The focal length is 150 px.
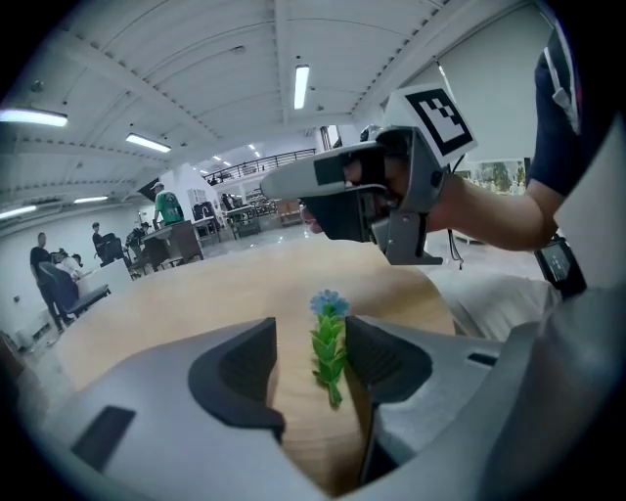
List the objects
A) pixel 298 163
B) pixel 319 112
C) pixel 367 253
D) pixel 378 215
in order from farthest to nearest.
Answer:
1. pixel 319 112
2. pixel 367 253
3. pixel 378 215
4. pixel 298 163

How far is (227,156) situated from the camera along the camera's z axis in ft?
13.680

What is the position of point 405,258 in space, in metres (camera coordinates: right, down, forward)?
(0.082, 0.009, 0.118)

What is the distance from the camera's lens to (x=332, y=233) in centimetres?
16.2

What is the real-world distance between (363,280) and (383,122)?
158.50 inches

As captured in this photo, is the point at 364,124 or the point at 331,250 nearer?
the point at 331,250

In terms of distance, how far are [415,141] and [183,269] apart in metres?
0.666

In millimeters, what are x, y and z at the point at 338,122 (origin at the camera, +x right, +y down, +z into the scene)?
(774, -3620, 3442)

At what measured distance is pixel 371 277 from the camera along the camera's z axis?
21.0 centimetres

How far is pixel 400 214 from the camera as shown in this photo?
108 mm

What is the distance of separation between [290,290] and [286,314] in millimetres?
52

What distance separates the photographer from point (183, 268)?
44.7cm

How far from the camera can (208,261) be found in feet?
1.494

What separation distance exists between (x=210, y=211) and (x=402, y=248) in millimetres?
4873

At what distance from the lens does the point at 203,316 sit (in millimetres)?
181

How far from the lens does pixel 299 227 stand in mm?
3691

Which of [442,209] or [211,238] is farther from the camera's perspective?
[211,238]

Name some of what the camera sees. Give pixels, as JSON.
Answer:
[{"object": "sprig", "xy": [329, 344]}]
